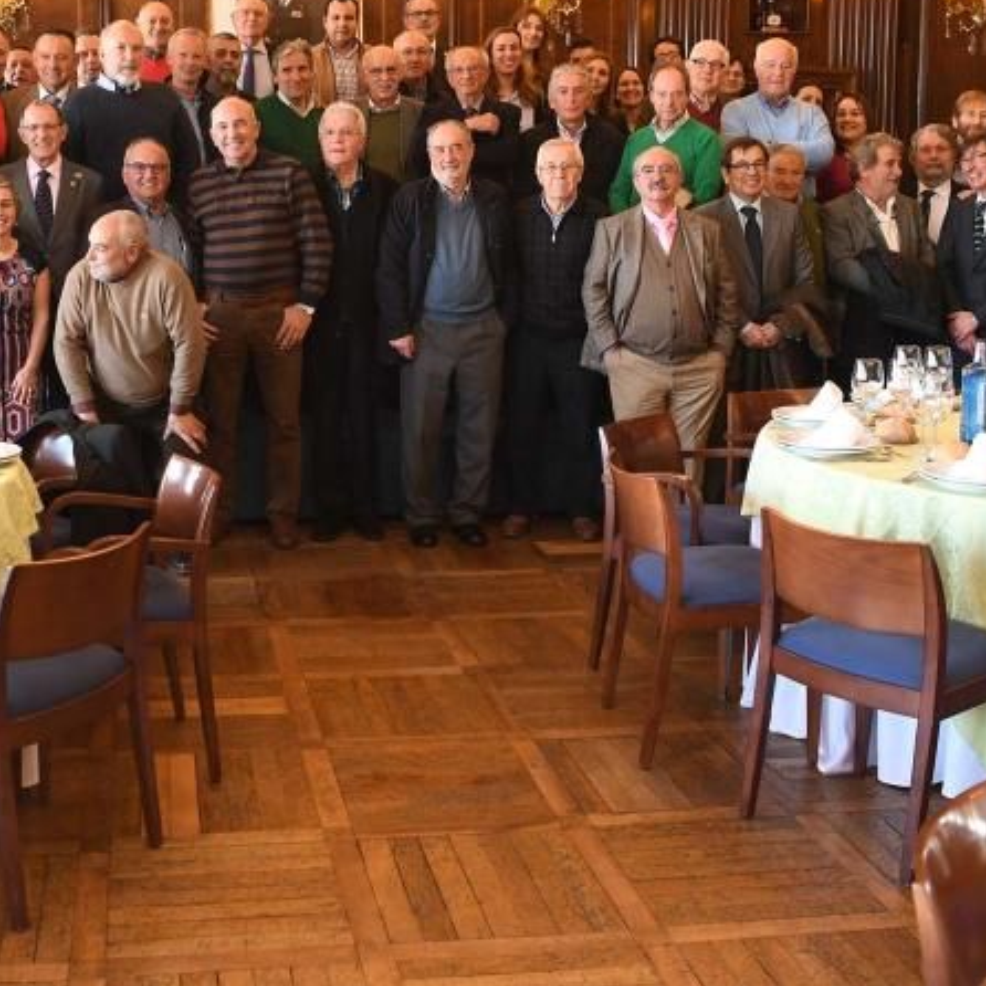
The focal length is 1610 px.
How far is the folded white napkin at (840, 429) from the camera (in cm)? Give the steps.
Opposite edges: (798, 440), (873, 440)
Physical span ≈ 19.7 cm
Span in the image = 873 - 798 = 75 px
Distance from the camera = focal length · physical span / span in the image = 1610 · 19.7 / 75 = 422.9 cm
